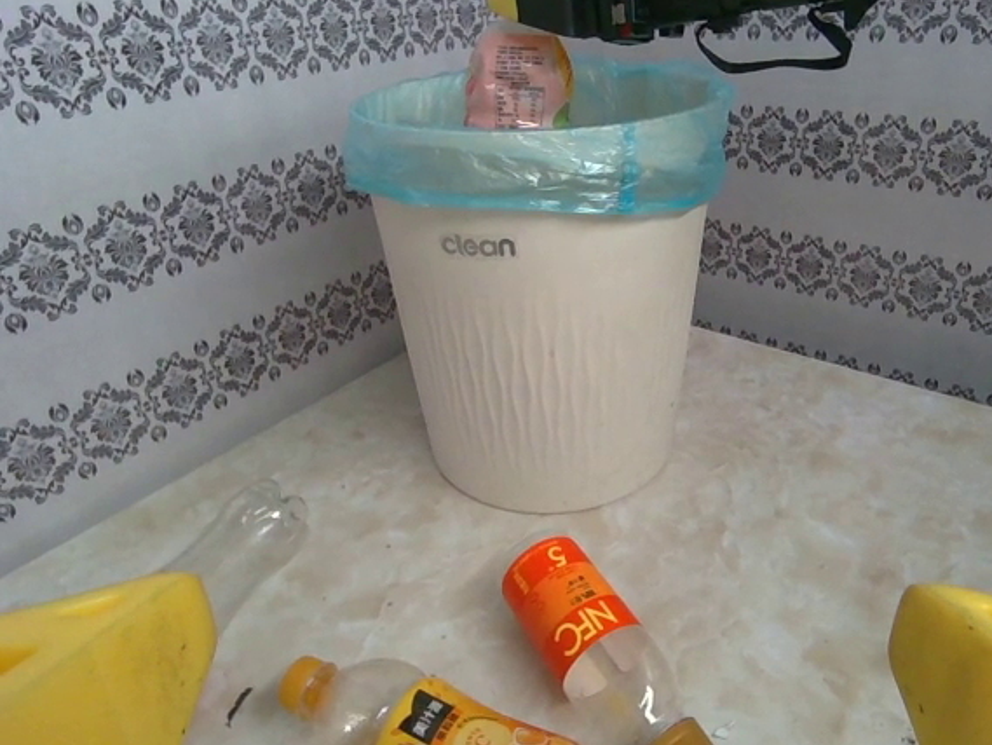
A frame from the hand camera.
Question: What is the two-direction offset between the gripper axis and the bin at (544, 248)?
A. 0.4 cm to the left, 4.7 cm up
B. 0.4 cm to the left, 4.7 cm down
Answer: B

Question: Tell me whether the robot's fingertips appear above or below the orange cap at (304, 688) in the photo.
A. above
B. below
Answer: A

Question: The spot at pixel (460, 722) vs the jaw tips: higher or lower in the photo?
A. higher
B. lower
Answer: B

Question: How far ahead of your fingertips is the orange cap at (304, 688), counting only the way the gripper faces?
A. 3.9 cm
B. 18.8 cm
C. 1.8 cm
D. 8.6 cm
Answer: B

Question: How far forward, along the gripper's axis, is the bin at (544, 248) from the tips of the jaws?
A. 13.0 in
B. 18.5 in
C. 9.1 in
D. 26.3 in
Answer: A

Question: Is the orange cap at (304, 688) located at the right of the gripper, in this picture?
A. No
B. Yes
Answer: A

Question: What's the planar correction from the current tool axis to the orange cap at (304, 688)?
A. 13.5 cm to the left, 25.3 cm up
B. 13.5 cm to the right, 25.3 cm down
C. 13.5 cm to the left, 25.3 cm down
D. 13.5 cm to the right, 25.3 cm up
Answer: C

